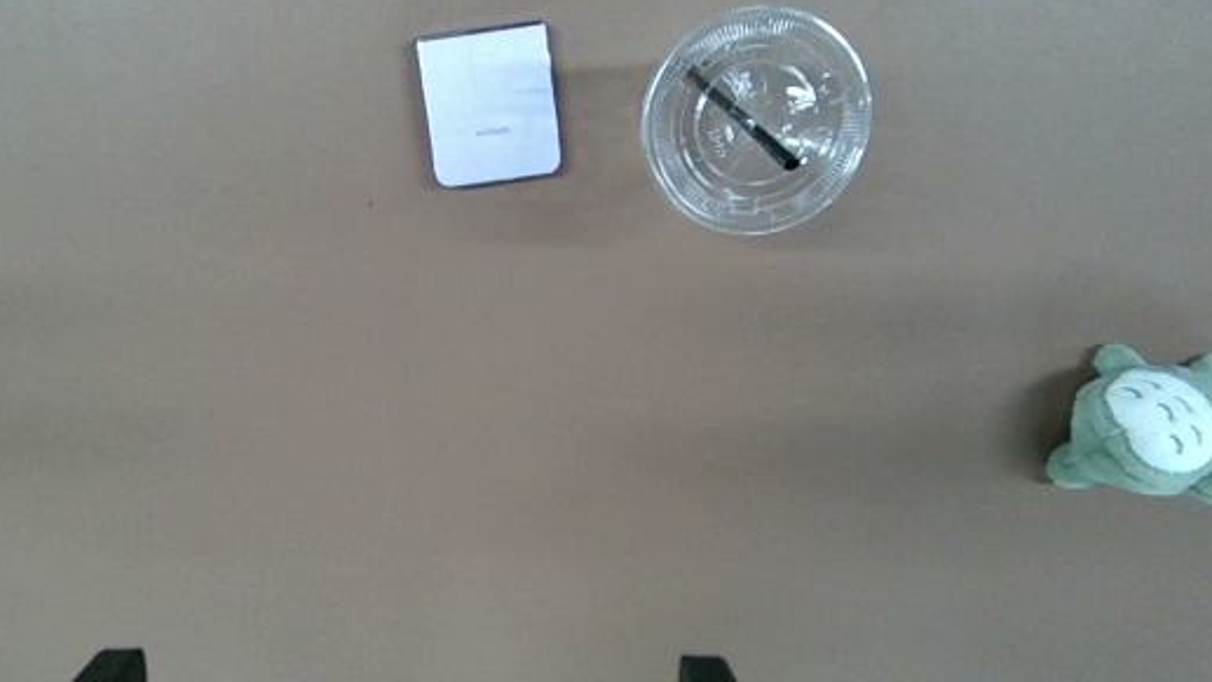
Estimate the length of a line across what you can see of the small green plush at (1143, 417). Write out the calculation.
Actual size ≈ 7.4 cm
Edges: (1135, 490), (1150, 364)
Apparent size = sqrt((1150 - 1135)^2 + (490 - 364)^2) = 127 px
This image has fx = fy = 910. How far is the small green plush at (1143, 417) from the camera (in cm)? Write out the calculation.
Depth = focal length * actual size / apparent size = 910 * 7.4 / 127 = 53.0 cm
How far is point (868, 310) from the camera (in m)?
0.56
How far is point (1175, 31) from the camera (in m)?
0.51
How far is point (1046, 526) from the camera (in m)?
0.60
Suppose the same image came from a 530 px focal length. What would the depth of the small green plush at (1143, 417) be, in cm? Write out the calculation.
Depth = focal length * actual size / apparent size = 530 * 7.4 / 127 = 30.9 cm
